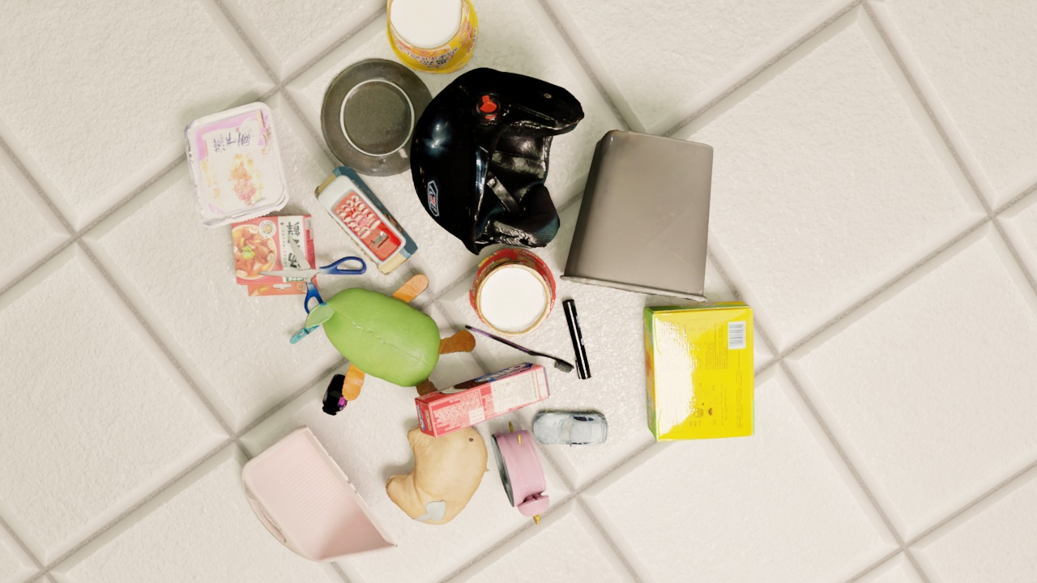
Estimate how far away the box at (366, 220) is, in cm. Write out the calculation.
Opposite edges: (328, 176), (402, 264)
Physical span ≈ 17.3 cm
Span in the image = √((402 - 328)² + (264 - 176)²) = 115 px
Focal length ≈ 740 px
Distance from the camera = focal length × physical span / span in the image = 740 × 17.3 / 115 = 111.3 cm
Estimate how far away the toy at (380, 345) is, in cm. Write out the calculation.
Opposite edges: (342, 398), (469, 333)
Physical span ≈ 22.0 cm
Span in the image = √((469 - 342)² + (398 - 333)²) = 143 px
Distance from the camera = focal length × physical span / span in the image = 740 × 22.0 / 143 = 113.8 cm
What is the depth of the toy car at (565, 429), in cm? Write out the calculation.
Opposite edges: (532, 428), (608, 428)
Physical span ≈ 12.3 cm
Span in the image = 608 - 532 = 76 px
Distance from the camera = focal length × physical span / span in the image = 740 × 12.3 / 76 = 119.8 cm
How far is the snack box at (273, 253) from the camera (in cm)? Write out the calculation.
Opposite edges: (233, 255), (315, 255)
Physical span ≈ 12.6 cm
Span in the image = 315 - 233 = 82 px
Distance from the camera = focal length × physical span / span in the image = 740 × 12.6 / 82 = 113.7 cm
